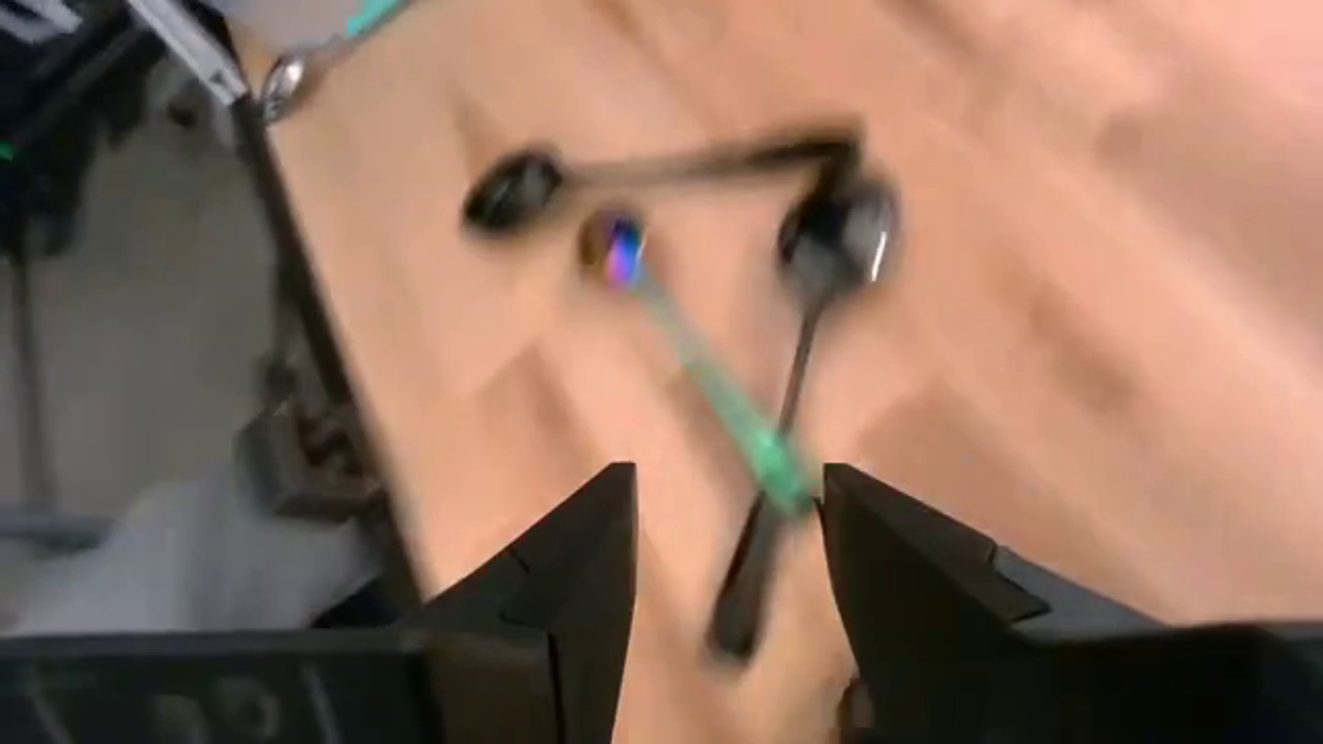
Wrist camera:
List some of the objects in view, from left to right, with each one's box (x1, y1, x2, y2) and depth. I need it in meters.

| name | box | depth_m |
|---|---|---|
| green handled spoon | [258, 0, 405, 124] | 0.450 |
| black spoon | [463, 128, 860, 238] | 0.338 |
| green handled spoon | [581, 209, 812, 517] | 0.312 |
| black spoon | [707, 174, 899, 663] | 0.267 |

